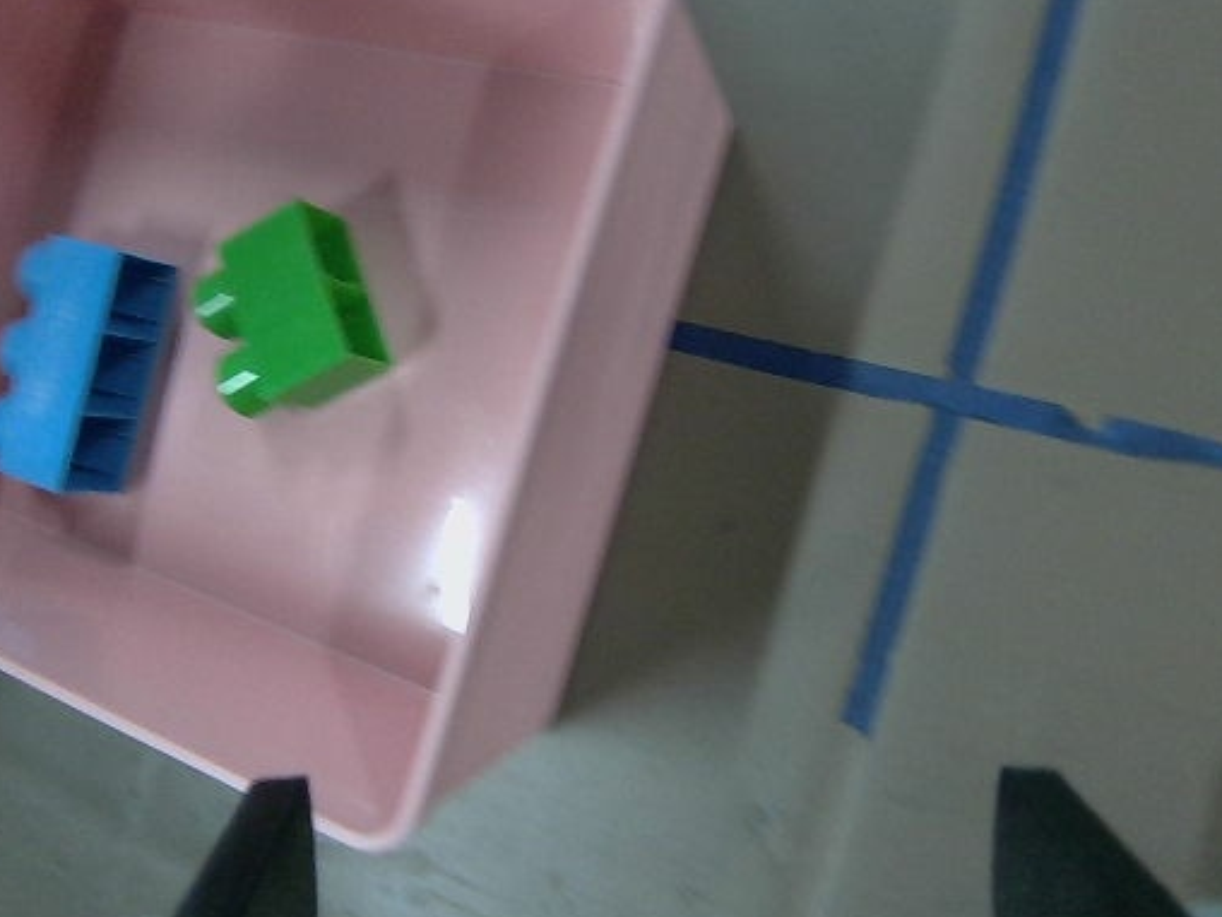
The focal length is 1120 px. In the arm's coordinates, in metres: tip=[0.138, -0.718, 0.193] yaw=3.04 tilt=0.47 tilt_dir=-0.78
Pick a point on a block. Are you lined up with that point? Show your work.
Block: pixel (82, 357)
Spot straight below the gripper: (848, 689)
Gap right in the picture ≈ -0.270 m
Gap up in the picture ≈ 0.121 m
Picture right, in the arm's axes = (cos(yaw), sin(yaw)) = (cos(3.04), sin(3.04)) = (-0.995, 0.101)
Picture up, in the arm's axes = (-sin(yaw), cos(yaw)) = (-0.101, -0.995)
Move = gap right · picture right + gap up · picture up = -0.270 · (-0.995, 0.101) + 0.121 · (-0.101, -0.995) = (0.256, -0.148) m
Goal = tip + move = (0.138, -0.718) + (0.256, -0.148) = (0.394, -0.866) m
Length of the move = √(0.256² + (-0.148)²) = 0.296 m
Lined up (within 0.02 m)? 0.296 ≥ 0.02, so no
